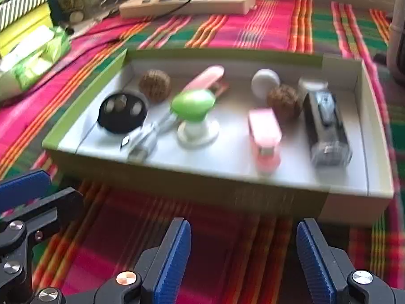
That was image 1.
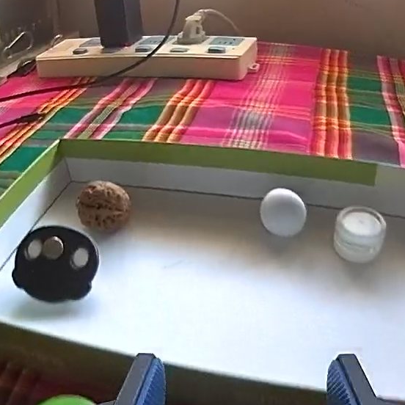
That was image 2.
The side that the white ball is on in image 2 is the right.
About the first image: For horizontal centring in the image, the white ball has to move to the left.
